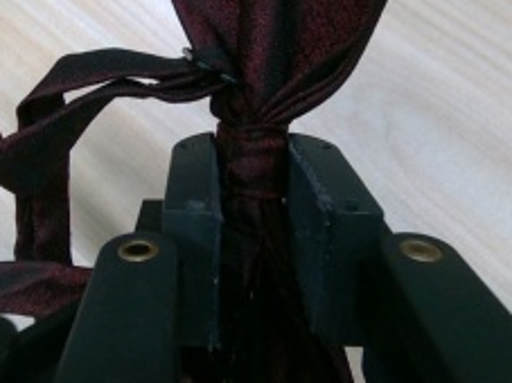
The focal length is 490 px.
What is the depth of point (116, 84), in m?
0.100
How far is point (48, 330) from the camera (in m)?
0.067
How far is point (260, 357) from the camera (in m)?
0.088
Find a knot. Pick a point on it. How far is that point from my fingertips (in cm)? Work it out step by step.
Where the fingertips would meet: at (247, 181), depth ≈ 11.2 cm
Knot: at (251, 145), depth ≈ 9.6 cm
Ahead = object depth - fingertip depth = 9.6 - 11.2 = -1.6 cm
Right of the fingertips ≈ -0.1 cm
Down from the fingertips ≈ -0.8 cm
Straight-line distance = √(ahead² + right² + down²) = √((-1.6)² + (-0.1)² + (-0.8)²) = 1.8 cm
